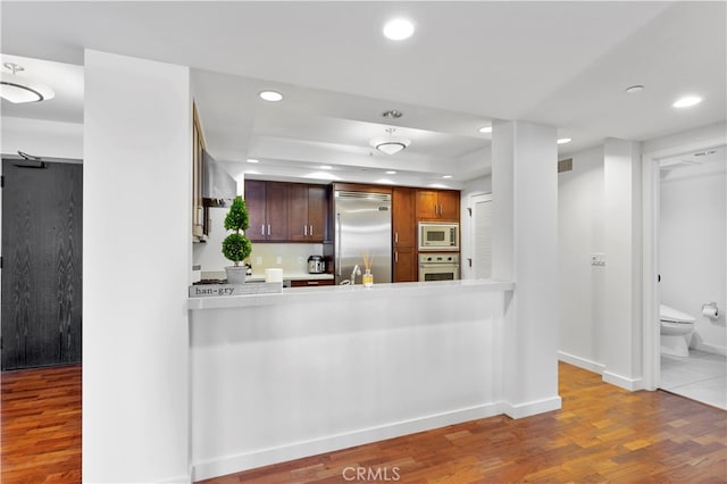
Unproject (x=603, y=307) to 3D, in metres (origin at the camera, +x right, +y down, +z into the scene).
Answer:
(2.43, 0.66, 3.73)

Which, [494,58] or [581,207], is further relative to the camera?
[581,207]

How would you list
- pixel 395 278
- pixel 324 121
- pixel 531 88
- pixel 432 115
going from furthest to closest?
pixel 395 278
pixel 324 121
pixel 432 115
pixel 531 88

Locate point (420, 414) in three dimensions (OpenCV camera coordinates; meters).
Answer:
(0.40, 1.21, 2.60)

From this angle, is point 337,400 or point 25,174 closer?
point 337,400

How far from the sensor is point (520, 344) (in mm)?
2809

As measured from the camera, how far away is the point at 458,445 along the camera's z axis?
2.39 m

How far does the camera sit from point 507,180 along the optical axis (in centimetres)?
286

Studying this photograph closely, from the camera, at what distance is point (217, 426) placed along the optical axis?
2094mm

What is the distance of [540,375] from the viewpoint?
288cm

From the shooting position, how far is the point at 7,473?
2.09m

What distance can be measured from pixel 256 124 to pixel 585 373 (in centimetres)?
415

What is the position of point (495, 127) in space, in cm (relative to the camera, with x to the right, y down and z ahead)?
(106, -91, 294)

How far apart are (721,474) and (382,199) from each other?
4115 mm

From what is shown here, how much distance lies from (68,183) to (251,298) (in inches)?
131

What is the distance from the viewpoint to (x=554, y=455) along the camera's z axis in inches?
89.7

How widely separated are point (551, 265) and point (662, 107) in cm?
133

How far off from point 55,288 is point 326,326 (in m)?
3.45

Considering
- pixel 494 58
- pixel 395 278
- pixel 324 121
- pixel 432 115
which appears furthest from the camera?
pixel 395 278

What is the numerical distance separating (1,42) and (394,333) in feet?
8.48

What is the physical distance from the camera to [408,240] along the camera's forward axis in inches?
214

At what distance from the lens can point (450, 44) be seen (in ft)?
5.79
